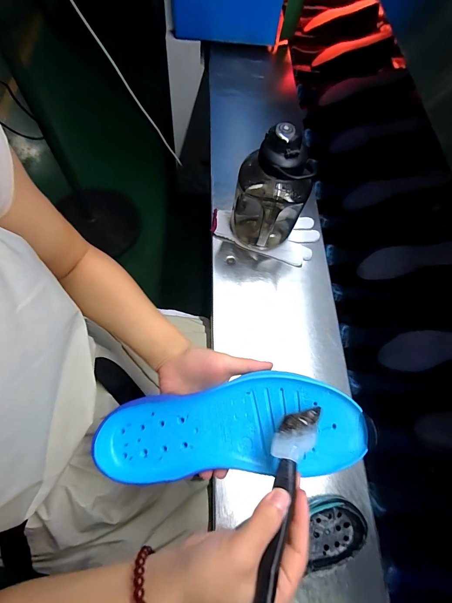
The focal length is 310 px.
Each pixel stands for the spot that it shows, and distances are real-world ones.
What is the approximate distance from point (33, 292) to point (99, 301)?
0.12m

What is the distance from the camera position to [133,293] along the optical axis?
0.38 meters

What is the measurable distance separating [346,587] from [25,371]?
0.51 metres

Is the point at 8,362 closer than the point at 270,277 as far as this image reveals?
Yes

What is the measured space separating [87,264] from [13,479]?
21.9cm

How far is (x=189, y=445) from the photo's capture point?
0.31m

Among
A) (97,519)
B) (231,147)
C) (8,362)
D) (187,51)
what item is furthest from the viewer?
(187,51)

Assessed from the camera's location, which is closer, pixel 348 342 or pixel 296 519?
pixel 296 519

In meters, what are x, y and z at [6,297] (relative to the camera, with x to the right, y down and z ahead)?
(-0.145, -0.003, 0.207)

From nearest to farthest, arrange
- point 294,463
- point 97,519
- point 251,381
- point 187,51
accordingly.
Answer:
point 294,463 < point 251,381 < point 97,519 < point 187,51

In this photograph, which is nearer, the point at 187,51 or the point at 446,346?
the point at 446,346

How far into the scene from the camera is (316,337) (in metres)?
0.58

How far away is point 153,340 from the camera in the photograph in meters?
0.35

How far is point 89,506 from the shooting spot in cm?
34.5

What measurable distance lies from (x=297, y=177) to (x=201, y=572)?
45.3 centimetres

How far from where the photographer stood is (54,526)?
13.38 inches

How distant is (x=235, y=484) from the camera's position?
47.5cm

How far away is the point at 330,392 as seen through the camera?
0.959 ft

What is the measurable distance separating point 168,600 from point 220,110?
0.96 m

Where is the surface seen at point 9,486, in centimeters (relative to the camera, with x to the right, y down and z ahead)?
(-16.2, 13.9, 23.5)

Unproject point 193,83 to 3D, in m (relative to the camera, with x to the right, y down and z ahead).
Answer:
(-0.102, -0.696, 1.001)

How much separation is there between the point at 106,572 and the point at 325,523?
315mm

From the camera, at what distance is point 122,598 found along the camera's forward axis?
0.766ft
